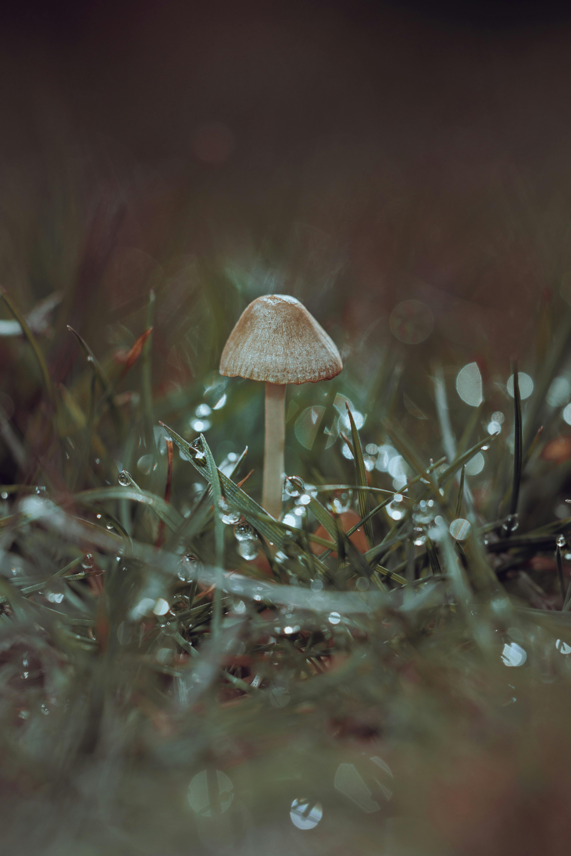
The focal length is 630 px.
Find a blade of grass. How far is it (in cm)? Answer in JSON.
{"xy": [149, 377], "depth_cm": 11.6}
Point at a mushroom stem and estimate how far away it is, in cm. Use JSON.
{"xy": [274, 448], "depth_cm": 10.6}
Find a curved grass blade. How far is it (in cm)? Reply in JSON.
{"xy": [217, 535], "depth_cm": 8.5}
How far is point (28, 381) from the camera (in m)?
0.133
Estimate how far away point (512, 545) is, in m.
0.100
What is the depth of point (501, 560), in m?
0.103
